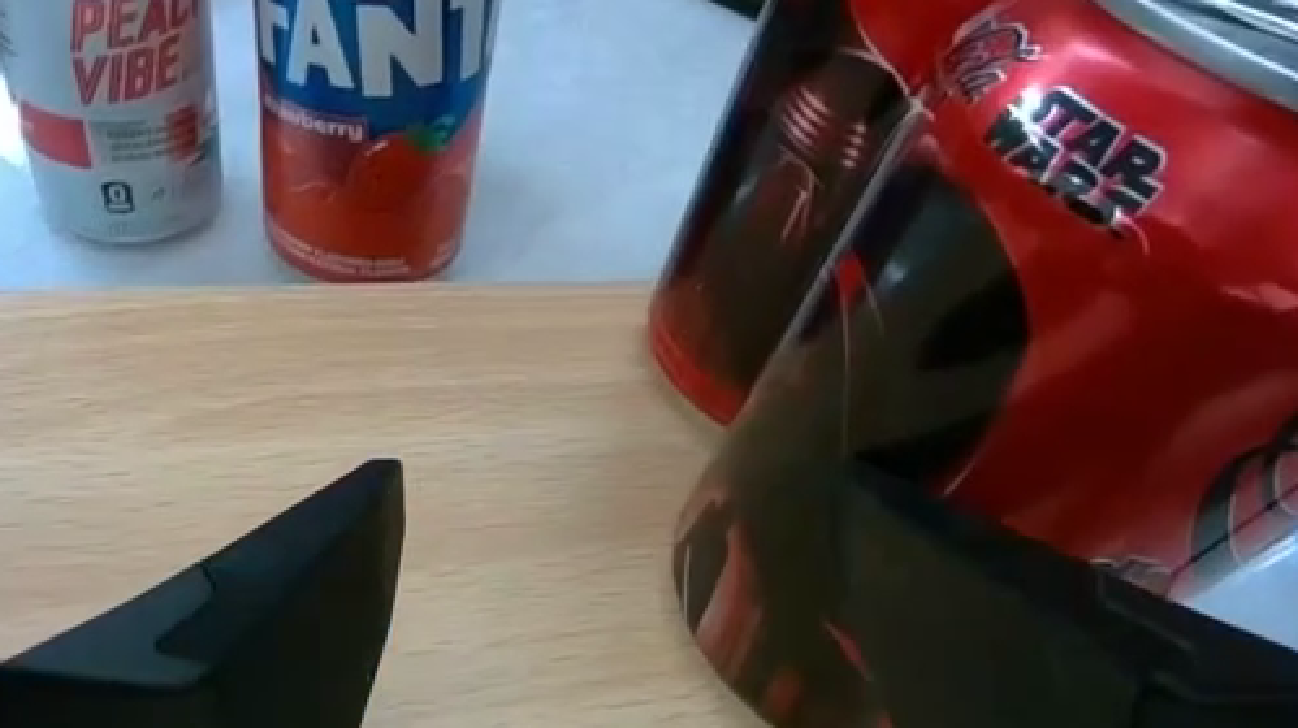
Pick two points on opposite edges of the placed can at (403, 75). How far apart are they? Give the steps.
True span ≈ 5.9 cm
Edge pixels: (261, 75), (485, 75)
Span in pixels = 485 - 261 = 224 px
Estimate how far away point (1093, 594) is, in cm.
6.8
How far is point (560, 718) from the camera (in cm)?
14.3
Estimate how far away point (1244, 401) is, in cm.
8.1
